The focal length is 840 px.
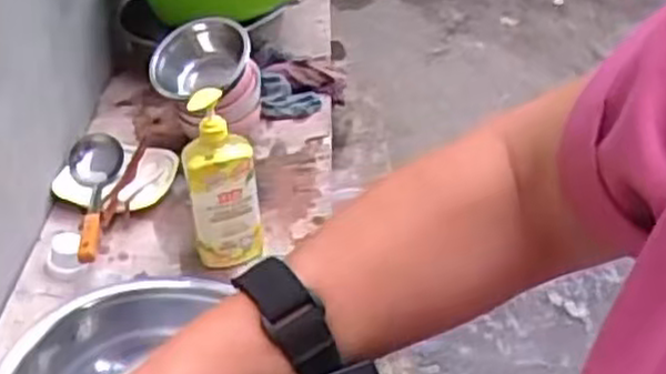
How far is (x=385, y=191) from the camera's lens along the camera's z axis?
391 mm

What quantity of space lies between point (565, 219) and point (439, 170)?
0.059 metres

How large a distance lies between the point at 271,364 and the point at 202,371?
0.030m

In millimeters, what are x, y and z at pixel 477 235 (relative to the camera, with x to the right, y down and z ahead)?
(63, 22, 384)

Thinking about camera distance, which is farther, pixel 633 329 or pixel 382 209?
pixel 382 209

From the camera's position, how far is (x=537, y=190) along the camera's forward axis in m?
0.382

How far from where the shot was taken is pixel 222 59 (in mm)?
1527

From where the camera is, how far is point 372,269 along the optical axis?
37.7 cm

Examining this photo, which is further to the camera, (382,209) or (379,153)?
(379,153)

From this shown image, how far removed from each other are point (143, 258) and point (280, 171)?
0.281 m

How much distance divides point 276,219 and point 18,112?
45.1 cm

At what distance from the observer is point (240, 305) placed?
1.215 feet

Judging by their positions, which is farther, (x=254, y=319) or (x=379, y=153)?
(x=379, y=153)

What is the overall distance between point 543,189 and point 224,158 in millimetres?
809

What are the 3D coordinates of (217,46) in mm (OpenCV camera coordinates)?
(-215, -260, 1522)

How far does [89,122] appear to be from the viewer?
1534mm

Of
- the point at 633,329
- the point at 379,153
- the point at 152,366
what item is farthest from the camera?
the point at 379,153

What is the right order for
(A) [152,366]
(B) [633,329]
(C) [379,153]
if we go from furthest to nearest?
(C) [379,153], (A) [152,366], (B) [633,329]

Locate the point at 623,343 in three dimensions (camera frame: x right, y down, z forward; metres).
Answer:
(0.100, 0.055, 0.310)

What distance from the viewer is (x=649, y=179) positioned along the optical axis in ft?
1.037

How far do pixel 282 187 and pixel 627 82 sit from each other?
1070 millimetres

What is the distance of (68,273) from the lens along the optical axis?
117.2 centimetres

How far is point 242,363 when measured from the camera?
0.356m
